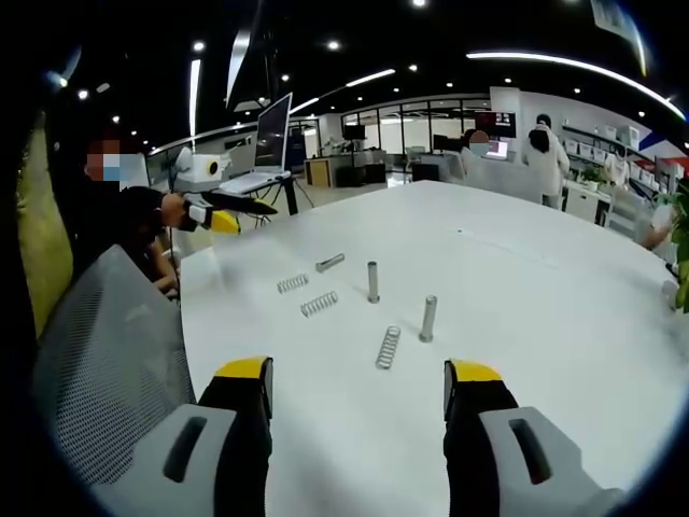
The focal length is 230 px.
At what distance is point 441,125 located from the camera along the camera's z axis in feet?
15.872

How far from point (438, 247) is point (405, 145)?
6023mm

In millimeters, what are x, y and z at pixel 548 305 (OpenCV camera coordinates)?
(292, 64, 247)

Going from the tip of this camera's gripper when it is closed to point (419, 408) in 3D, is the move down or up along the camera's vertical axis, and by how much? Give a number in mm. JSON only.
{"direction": "down", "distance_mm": 68}

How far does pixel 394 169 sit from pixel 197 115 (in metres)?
5.497

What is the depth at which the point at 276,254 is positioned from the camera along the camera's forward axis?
474 mm

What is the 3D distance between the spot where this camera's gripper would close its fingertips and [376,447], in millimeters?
90

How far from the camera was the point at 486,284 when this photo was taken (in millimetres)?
314

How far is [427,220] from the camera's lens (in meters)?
0.582

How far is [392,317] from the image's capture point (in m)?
0.280

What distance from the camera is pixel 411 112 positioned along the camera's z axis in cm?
500.4

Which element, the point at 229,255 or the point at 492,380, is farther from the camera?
the point at 229,255

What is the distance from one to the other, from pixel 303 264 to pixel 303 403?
0.277 metres

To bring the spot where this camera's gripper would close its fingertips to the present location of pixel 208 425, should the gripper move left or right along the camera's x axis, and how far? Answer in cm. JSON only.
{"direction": "left", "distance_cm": 5.0}

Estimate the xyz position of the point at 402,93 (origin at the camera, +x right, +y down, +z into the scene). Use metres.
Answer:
(1.273, -4.565, 4.786)

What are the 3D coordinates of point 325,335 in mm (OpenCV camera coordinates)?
(-35, 86, 262)

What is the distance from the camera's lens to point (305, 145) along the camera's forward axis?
18.208 ft

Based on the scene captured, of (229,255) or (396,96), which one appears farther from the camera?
(396,96)

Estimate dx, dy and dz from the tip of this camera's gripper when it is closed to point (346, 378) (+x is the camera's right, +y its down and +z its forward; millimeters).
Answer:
(-13, 53, 81)

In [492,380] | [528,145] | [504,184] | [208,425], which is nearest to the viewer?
[208,425]

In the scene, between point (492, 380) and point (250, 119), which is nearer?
point (492, 380)

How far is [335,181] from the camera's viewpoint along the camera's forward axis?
4.816 metres

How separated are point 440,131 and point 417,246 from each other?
19.650 feet

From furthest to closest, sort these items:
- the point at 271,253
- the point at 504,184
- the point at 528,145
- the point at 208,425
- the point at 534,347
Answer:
the point at 528,145 → the point at 504,184 → the point at 271,253 → the point at 534,347 → the point at 208,425

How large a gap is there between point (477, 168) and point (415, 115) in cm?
533.1

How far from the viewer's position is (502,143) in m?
2.351

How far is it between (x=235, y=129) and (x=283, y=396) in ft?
21.552
